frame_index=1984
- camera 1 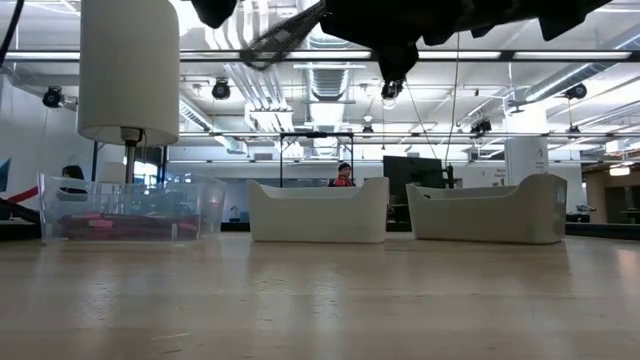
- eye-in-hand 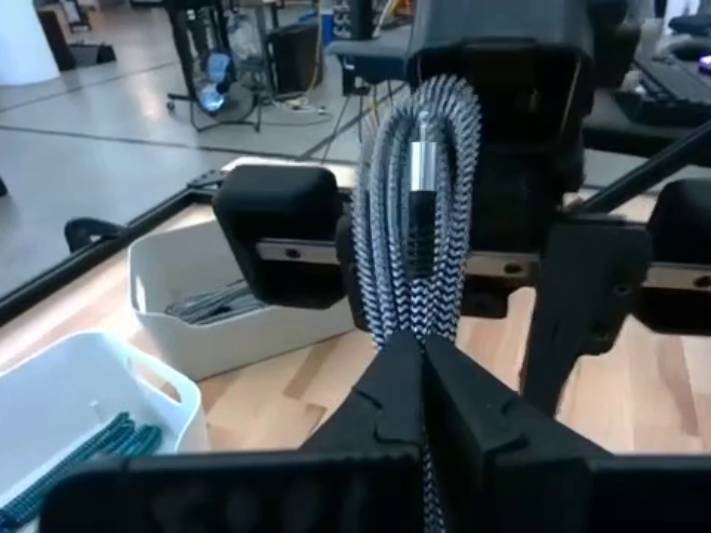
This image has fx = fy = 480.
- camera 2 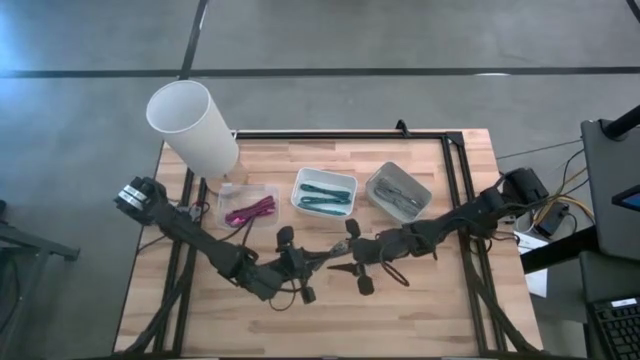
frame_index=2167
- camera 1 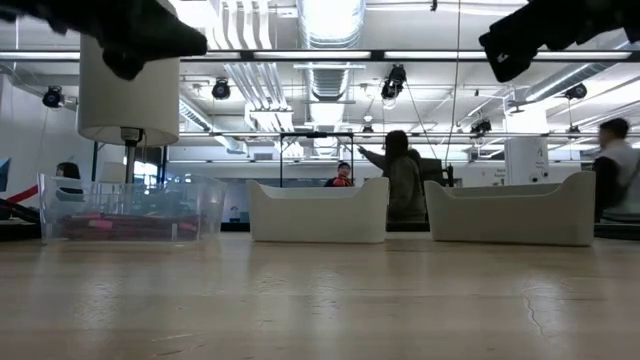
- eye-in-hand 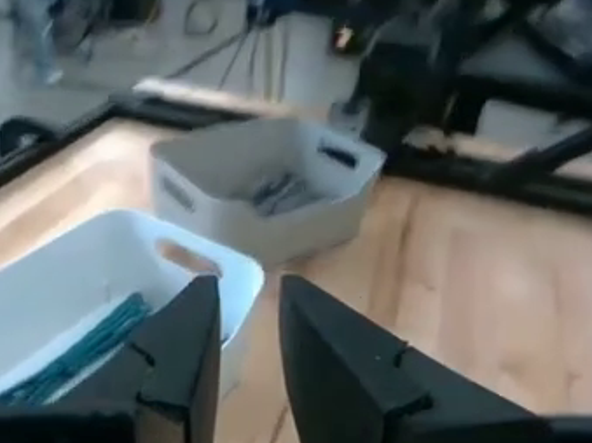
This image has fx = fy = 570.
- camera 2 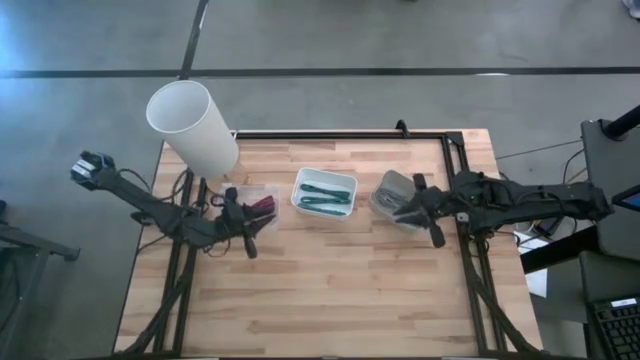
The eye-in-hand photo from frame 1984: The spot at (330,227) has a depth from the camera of 17.0 centimetres.
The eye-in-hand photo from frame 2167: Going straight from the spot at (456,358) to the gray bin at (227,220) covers 21.2 centimetres.
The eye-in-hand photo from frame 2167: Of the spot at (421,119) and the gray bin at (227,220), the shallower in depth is the gray bin at (227,220).
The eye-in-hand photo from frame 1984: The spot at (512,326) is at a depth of 44.3 centimetres.
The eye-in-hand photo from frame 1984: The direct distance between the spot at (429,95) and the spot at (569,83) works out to 3.7 centimetres.
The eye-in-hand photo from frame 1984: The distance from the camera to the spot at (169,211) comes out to 69.5 centimetres.
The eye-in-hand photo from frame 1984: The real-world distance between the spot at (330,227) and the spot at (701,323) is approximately 13.4 centimetres.
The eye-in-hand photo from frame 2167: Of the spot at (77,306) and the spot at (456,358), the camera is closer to the spot at (77,306).
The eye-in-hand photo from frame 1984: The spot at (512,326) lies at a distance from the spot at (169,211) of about 50.1 centimetres.
